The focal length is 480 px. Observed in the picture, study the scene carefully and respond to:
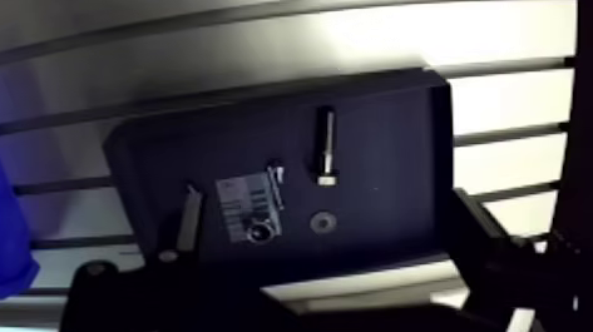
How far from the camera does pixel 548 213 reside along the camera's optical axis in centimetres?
35.5

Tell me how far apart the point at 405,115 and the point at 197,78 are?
133 millimetres

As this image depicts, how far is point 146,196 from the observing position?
0.31 m

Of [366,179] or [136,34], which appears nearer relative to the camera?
[136,34]

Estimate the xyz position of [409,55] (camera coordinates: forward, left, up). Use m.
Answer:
(0.290, -0.071, 0.068)

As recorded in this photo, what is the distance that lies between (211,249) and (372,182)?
0.12m

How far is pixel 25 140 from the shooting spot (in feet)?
0.97

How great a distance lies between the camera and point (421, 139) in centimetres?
31.0

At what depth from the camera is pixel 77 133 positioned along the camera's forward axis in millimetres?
297

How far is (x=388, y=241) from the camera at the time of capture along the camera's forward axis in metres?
0.34

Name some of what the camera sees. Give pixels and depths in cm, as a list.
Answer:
- white label [243,204]: 32.1 cm
- nut [262,231]: 32.7 cm
- washer [321,221]: 33.2 cm
- bolt [325,147]: 29.5 cm

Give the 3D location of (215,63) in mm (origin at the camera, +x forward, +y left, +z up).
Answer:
(283, 49, 62)

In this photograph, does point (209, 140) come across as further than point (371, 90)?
Yes

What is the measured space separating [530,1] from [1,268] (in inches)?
15.74

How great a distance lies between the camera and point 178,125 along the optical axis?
28.0cm

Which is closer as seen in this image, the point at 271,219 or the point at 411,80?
the point at 411,80

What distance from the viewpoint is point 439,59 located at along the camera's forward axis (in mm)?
292

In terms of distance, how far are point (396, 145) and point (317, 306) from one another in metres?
0.15
